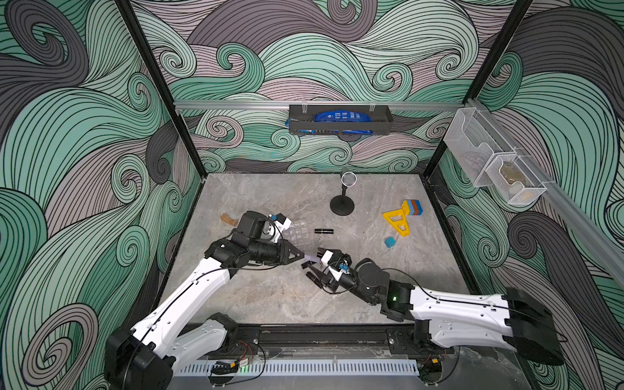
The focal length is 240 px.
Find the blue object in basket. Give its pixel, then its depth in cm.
(331, 116), 94.5 cm
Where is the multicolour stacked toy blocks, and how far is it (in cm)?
(415, 207), 107.0 cm
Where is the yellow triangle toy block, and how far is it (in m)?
(397, 218), 1.065 m
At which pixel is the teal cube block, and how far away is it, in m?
(390, 242), 0.972 m
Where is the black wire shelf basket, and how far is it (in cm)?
(307, 120), 95.9 cm
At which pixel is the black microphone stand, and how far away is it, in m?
(342, 205), 1.092 m
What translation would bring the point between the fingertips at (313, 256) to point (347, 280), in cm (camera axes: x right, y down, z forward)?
8.5, 3.9, -8.4
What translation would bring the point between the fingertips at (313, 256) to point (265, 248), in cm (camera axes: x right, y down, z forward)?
-13.1, -4.0, -7.1
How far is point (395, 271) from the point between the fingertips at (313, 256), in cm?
22.9
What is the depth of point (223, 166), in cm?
125.2
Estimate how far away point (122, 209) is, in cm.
72.4
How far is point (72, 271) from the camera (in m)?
0.57
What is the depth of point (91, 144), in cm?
62.2
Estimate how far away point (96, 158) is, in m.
0.64
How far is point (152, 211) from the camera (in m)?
0.87
